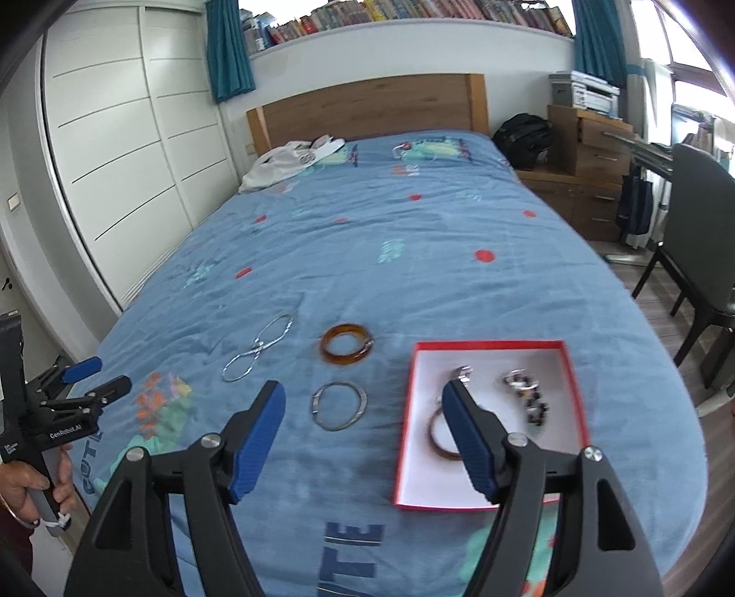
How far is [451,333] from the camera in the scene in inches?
15.64

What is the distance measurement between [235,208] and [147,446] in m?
1.111

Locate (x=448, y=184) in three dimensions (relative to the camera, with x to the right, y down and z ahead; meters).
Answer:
(0.298, -0.436, 0.891)

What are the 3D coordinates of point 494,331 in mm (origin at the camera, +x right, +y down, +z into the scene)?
(194, 33, 384)

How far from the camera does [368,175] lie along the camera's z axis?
3.593 feet

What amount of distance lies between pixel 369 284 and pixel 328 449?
0.308 meters

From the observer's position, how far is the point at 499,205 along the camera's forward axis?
730 millimetres

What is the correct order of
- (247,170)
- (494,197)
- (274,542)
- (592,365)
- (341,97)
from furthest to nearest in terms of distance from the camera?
1. (247,170)
2. (341,97)
3. (494,197)
4. (592,365)
5. (274,542)

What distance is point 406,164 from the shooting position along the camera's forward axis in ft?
3.788

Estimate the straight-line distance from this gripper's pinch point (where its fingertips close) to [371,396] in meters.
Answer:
0.225

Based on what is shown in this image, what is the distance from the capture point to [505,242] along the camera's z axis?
564 mm

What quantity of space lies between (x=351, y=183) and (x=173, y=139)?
3.888ft

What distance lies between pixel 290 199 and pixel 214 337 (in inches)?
28.86

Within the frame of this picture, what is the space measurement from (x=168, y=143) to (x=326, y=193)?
1107 millimetres

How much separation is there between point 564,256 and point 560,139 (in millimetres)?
1386

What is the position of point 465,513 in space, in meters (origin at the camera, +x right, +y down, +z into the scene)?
(0.102, 0.205, 0.214)

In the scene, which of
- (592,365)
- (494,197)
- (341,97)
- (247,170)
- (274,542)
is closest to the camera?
(274,542)

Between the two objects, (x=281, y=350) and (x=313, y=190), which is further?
(x=313, y=190)

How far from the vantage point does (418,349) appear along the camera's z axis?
0.359 metres

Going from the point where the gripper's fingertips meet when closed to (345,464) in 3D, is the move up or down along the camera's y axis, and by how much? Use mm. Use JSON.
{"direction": "down", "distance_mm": 138}

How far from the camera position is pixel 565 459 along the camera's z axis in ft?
0.204

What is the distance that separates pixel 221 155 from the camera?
1641mm

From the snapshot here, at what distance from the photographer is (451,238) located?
23.91 inches

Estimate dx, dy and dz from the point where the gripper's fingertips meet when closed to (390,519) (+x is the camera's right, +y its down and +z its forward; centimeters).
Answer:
(2.6, 17.7, 9.8)

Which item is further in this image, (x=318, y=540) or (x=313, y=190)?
(x=313, y=190)

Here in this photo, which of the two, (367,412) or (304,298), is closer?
(367,412)

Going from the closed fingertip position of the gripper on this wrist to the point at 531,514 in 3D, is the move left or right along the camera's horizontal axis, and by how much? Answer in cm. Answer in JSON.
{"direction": "right", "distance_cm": 3.8}
